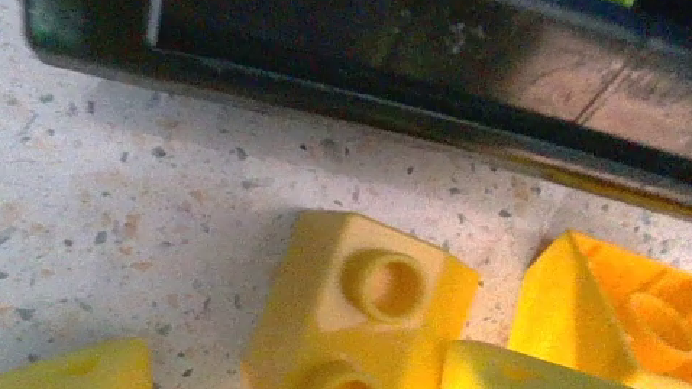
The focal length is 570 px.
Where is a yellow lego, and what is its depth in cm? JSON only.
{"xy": [368, 304], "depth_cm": 7.6}
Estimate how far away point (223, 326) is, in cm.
10.1
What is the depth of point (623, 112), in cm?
7.7
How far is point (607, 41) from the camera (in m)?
0.07
